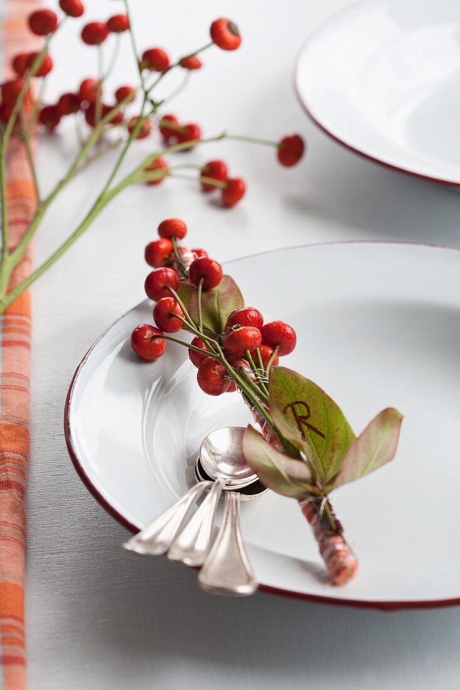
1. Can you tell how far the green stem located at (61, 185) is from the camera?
0.670 m
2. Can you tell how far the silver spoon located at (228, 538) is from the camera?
0.446 m
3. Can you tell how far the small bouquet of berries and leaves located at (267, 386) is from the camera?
0.510 m
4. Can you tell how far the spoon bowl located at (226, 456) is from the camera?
0.502 m
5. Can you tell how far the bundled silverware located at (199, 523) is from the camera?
0.451 m
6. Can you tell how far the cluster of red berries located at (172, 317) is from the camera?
0.548 m
